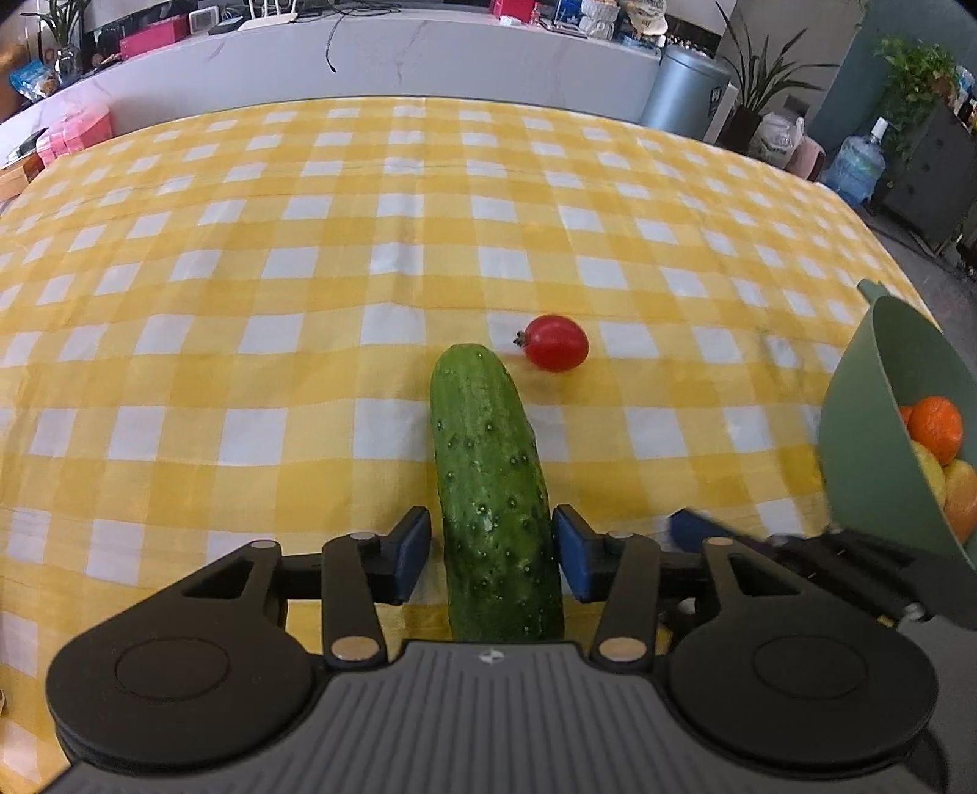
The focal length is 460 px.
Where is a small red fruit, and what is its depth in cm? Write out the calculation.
Position in the image: (554, 342)
Endpoints: (532, 320), (576, 366)
Apparent span = √((576 - 532)² + (366 - 320)²) = 64 px
Physical span ≈ 3.0 cm
Distance from the camera = focal length × physical span / apparent span = 460 × 3.0 / 64 = 21.6 cm
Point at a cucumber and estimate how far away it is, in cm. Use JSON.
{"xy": [500, 560], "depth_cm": 12.7}
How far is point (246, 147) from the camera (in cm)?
29.9
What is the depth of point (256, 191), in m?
0.266
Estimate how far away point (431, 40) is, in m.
1.117
